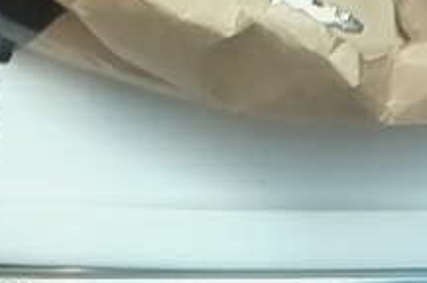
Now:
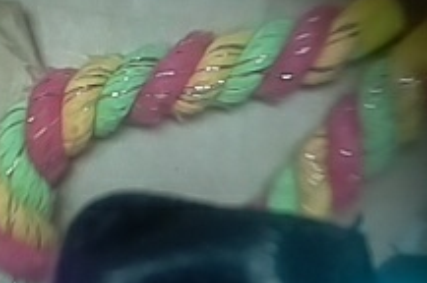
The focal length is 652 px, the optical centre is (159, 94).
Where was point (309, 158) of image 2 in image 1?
out of view
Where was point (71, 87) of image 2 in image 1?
out of view
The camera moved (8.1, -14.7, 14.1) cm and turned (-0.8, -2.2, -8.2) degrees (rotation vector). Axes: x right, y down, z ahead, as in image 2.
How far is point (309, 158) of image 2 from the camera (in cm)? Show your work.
In image 1: out of view, so can't triangulate
Depth by eye ~ 14.4 cm
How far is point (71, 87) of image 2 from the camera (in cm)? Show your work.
In image 1: out of view, so can't triangulate
Depth by eye ~ 14.4 cm
